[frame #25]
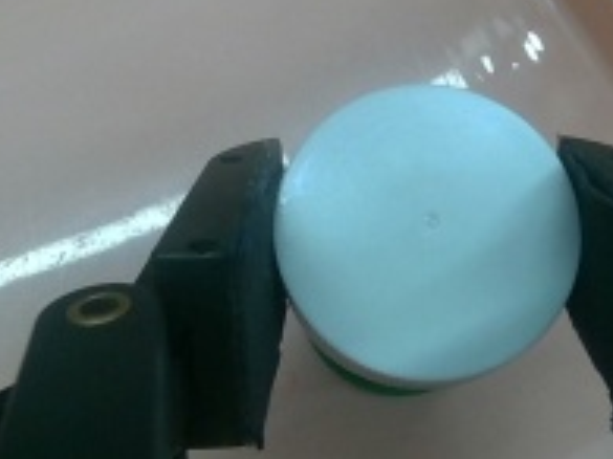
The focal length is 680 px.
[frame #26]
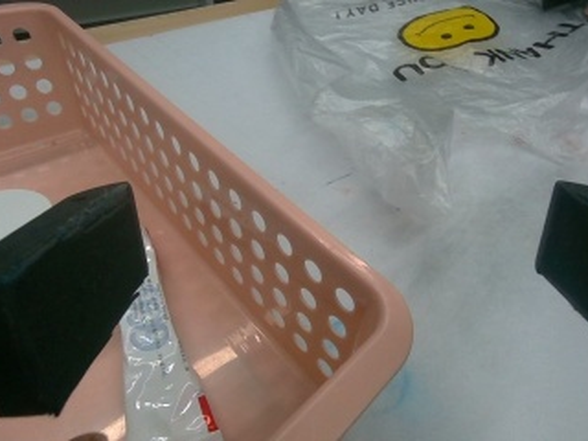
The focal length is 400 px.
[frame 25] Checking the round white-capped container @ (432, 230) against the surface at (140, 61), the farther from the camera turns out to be the surface at (140, 61).
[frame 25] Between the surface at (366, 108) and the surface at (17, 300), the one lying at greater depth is the surface at (17, 300).
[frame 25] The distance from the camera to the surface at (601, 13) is 5.6 inches.
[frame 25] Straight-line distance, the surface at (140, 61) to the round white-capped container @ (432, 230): 3.9 inches.
